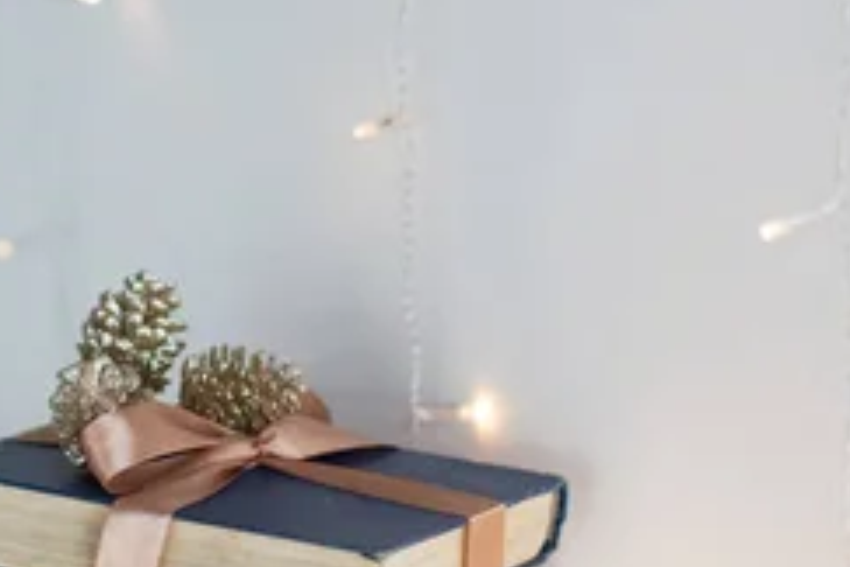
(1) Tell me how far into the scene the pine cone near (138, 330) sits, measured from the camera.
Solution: The pine cone near (138, 330) sits about 49.8 inches away.
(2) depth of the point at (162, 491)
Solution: It's 46.5 inches away.
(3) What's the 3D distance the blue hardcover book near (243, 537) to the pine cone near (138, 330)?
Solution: About 5.6 inches apart.
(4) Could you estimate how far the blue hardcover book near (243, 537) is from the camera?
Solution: Somewhere near 45.2 inches.
